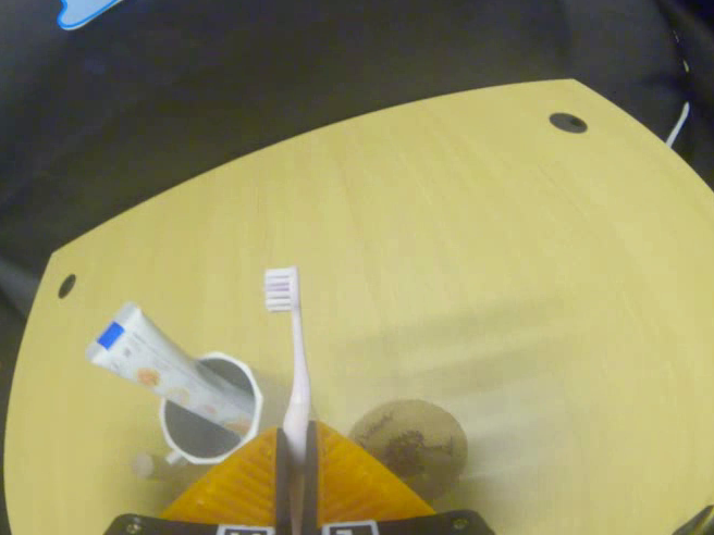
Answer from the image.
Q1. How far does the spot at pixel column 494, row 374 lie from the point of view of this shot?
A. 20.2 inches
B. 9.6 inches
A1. B. 9.6 inches

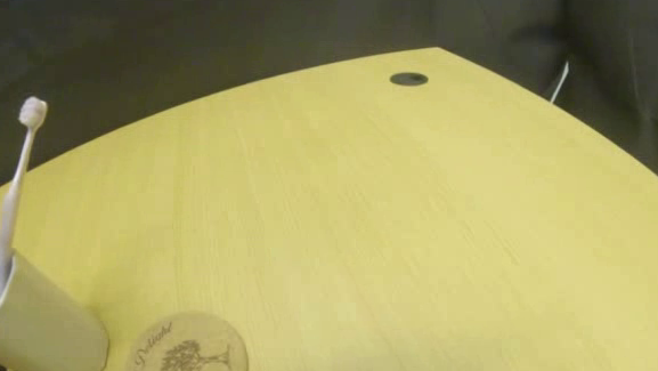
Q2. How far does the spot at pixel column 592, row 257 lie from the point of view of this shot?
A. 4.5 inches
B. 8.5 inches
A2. B. 8.5 inches

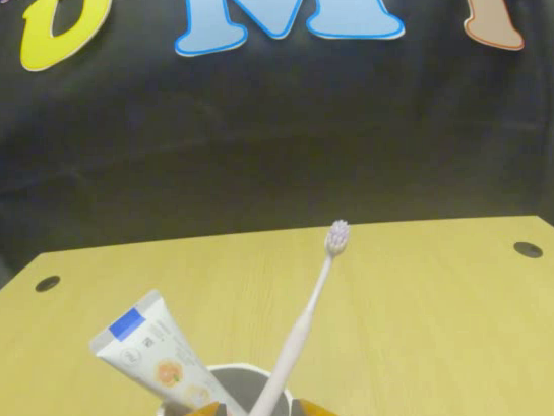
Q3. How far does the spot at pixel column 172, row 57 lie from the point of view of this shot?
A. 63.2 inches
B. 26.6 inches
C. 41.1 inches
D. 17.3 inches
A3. D. 17.3 inches

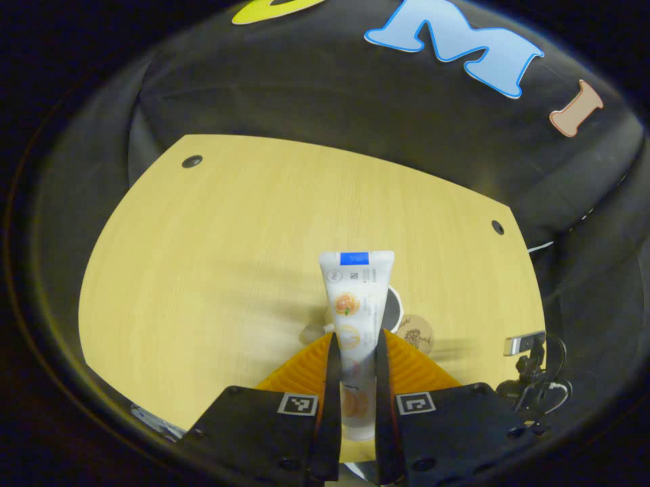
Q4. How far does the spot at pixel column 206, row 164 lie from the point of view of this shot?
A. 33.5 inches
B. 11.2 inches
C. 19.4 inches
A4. C. 19.4 inches

